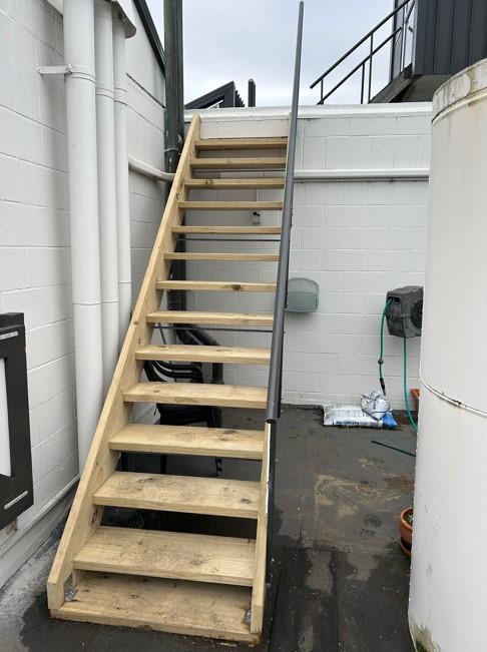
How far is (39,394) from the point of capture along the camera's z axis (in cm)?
245

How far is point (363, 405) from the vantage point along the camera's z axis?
14.3ft

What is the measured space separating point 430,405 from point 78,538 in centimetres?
157

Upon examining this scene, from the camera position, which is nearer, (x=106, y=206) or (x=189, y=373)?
(x=106, y=206)

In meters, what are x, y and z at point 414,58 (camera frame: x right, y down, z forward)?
(1.80, -2.83, 5.21)

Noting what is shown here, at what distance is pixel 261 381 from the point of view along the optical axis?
15.4ft

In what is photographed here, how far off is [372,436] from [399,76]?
14.0 ft

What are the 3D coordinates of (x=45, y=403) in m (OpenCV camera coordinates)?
(-1.00, 0.39, 2.50)

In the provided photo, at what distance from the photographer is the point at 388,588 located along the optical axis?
2191 millimetres

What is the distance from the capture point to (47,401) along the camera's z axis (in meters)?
2.52

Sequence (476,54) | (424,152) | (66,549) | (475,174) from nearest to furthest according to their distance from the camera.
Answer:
1. (475,174)
2. (66,549)
3. (424,152)
4. (476,54)

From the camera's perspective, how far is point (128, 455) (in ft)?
9.49

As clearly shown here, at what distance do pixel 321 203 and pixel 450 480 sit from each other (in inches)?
127

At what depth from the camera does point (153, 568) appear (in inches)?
80.0

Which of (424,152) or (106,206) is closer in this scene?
(106,206)

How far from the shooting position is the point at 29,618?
1991 millimetres

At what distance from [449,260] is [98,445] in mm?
1750

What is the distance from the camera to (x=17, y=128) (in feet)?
7.22

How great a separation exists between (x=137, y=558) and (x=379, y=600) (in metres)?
1.05

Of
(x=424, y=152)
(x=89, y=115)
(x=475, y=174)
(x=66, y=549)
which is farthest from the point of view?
(x=424, y=152)

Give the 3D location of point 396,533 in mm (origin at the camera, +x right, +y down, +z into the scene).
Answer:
(807, 1095, 2604)

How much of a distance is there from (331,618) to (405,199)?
11.1ft
